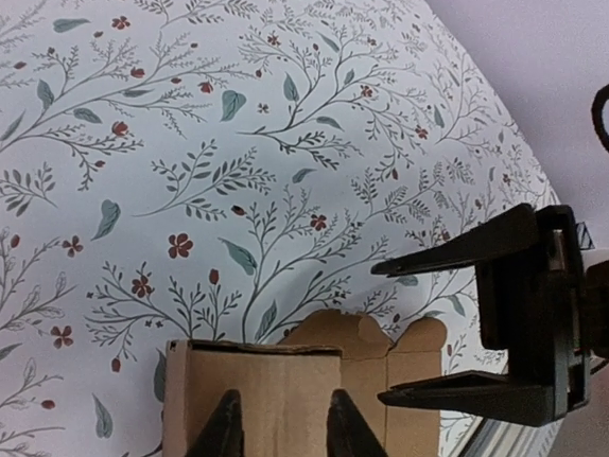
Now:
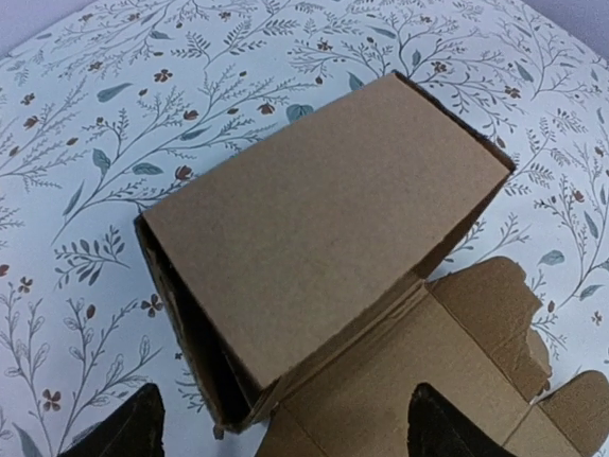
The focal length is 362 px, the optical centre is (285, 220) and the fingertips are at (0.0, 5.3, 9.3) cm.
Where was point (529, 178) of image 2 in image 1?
[409, 211]
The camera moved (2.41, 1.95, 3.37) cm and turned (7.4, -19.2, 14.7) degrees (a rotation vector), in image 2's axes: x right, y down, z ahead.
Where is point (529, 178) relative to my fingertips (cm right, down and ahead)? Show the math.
In image 1: (409, 211)
Lens distortion: too large to triangulate
Depth by eye ≈ 22.9 cm
Right of the camera ≈ 18.4 cm
Down from the camera ≈ -3.2 cm
Offset = (right, down, depth) - fingertips = (18.4, -3.2, 22.9) - (0.0, 5.3, 9.3) = (18.4, -8.5, 13.6) cm
Between the fingers? no
